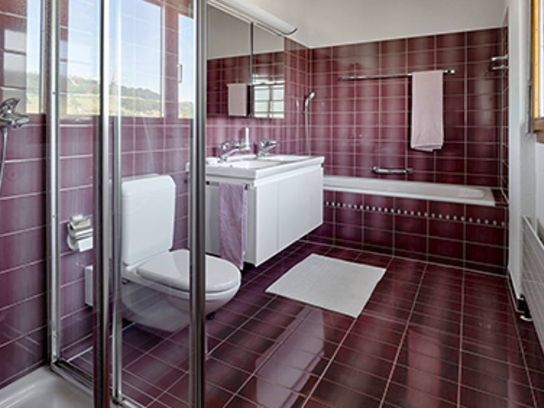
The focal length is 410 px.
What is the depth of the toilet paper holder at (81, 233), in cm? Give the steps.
Edges: (79, 214), (79, 252)
True size ≈ 14.3 cm
Size in pixels = 252 - 214 = 38 px
Distance = focal length * true size / size in pixels = 410 * 14.3 / 38 = 154.3 cm
